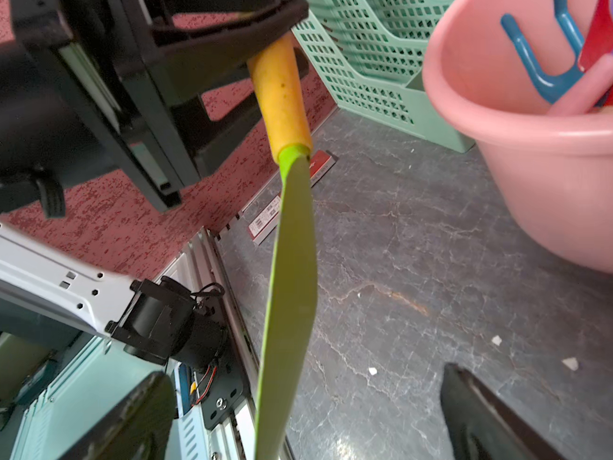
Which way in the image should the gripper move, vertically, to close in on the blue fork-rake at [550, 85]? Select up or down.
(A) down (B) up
(B)
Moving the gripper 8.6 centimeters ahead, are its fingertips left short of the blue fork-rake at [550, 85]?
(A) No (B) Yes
(B)
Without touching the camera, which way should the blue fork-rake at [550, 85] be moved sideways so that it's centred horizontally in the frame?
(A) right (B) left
(B)
